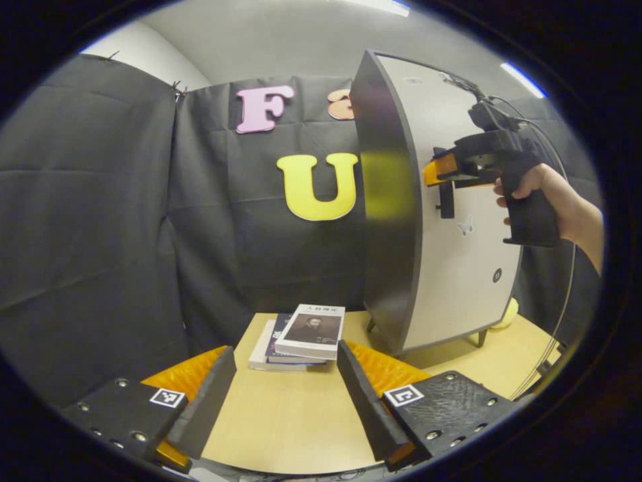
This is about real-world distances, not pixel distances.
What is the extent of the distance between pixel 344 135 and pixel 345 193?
31.1cm

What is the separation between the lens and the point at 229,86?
0.767m

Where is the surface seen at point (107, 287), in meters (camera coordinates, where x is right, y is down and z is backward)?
(-0.669, 0.172, -0.404)

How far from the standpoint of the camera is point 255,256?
0.853 meters

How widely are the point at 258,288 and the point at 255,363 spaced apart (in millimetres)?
423

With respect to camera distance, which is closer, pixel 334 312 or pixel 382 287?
pixel 382 287

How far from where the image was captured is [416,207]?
372 mm

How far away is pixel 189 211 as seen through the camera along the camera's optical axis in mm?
752

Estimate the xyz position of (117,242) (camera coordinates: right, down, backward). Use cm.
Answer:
(-67.2, 0.1, -47.0)

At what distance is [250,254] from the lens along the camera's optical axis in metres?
0.852

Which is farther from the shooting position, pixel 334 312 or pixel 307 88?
pixel 307 88

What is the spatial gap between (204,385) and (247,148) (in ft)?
3.148

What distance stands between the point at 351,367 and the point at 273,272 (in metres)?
0.790

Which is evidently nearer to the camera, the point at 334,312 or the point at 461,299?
the point at 461,299

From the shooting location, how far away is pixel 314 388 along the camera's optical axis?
0.437 meters

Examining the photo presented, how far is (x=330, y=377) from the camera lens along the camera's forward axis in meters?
0.486

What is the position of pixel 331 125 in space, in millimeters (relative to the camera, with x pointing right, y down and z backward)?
(70, -591, -841)

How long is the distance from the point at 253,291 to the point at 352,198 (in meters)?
0.618

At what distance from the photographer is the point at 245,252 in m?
0.849

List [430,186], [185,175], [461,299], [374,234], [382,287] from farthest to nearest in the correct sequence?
[185,175] → [374,234] → [382,287] → [461,299] → [430,186]

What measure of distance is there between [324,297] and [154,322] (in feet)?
2.352

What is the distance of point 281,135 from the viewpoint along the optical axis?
82.9 cm

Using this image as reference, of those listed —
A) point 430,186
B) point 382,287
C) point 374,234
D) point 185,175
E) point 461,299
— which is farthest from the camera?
point 185,175
